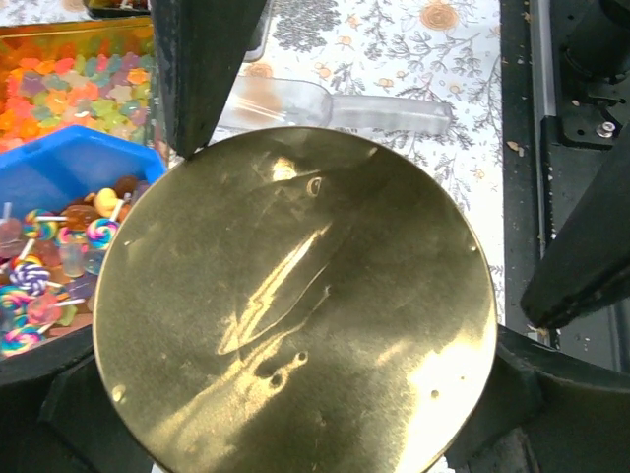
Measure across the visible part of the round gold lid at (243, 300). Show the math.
Physical size ~ 7.9 cm
Edge pixels: (95, 300), (493, 300)
Size in the image = 493 - 95 = 398 px
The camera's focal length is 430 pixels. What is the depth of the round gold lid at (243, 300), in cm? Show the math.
Depth = focal length * physical size / size in the image = 430 * 7.9 / 398 = 8.5 cm
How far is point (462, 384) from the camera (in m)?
0.08
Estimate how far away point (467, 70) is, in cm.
42.4
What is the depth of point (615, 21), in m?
0.36
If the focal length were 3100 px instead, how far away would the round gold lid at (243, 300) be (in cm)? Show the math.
Depth = focal length * physical size / size in the image = 3100 * 7.9 / 398 = 61.5 cm
